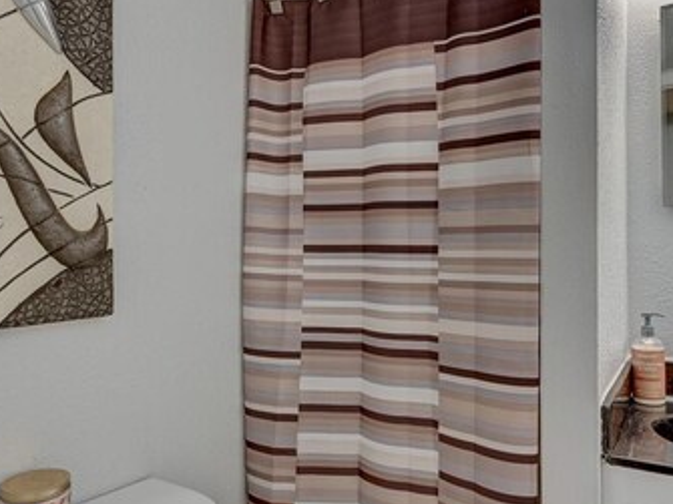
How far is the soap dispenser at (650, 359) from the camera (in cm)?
136.6
